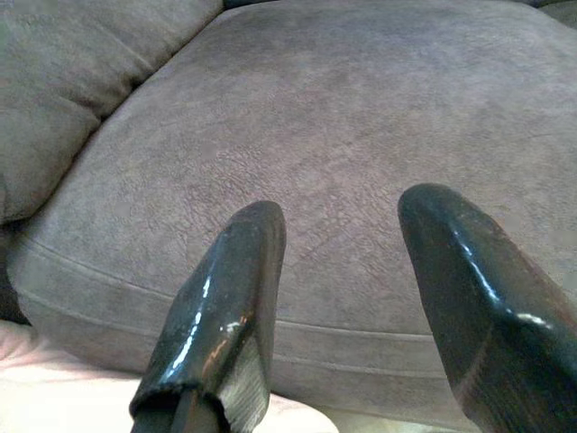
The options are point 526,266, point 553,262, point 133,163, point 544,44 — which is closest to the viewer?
point 526,266

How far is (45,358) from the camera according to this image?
1.068ft

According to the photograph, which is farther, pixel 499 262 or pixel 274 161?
pixel 274 161

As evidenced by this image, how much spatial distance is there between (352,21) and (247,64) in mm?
143

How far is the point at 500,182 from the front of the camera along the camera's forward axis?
0.784 ft

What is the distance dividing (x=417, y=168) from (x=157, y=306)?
0.668 ft

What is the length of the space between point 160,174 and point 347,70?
0.591ft

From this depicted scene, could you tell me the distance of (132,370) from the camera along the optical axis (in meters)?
0.305

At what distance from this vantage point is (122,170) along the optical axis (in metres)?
0.273

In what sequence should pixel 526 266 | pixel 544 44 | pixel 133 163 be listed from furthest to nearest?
pixel 544 44 → pixel 133 163 → pixel 526 266

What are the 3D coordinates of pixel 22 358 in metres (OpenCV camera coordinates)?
(-0.235, 0.131, 0.320)

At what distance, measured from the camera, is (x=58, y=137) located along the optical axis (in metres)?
0.266

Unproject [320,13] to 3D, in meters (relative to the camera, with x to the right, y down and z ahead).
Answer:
(0.040, -0.234, 0.429)

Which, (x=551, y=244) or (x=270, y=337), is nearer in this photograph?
(x=270, y=337)

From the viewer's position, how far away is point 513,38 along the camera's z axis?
13.89 inches

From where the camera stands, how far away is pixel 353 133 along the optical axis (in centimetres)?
26.5

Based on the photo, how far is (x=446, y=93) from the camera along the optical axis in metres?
0.285

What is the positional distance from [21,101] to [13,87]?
10 millimetres

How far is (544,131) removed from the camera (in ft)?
0.853

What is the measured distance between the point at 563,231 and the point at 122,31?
1.319 ft

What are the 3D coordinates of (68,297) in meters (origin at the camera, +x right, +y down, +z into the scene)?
(-0.158, 0.063, 0.260)

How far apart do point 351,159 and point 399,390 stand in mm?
172

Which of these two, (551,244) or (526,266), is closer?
(526,266)
